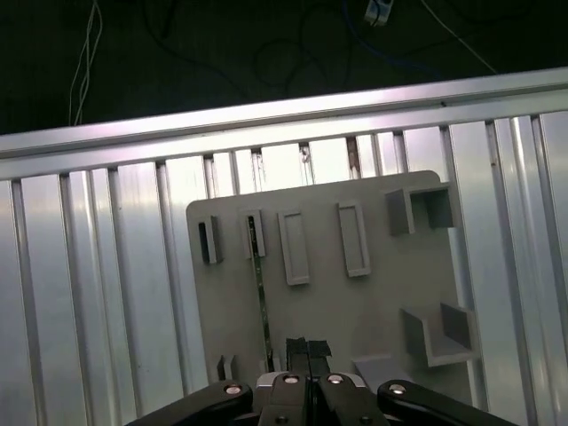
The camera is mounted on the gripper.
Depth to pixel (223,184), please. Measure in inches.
11.4
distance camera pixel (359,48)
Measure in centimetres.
114.7
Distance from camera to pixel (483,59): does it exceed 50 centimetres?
Yes
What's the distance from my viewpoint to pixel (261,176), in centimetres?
29.5
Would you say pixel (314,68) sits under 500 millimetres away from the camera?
No
